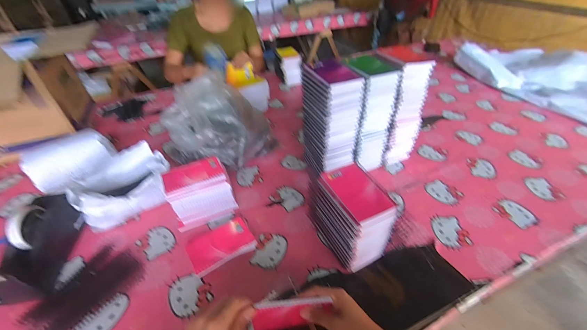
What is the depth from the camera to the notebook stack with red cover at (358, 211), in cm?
52.3
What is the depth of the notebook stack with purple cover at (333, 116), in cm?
66.4
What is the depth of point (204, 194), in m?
0.57
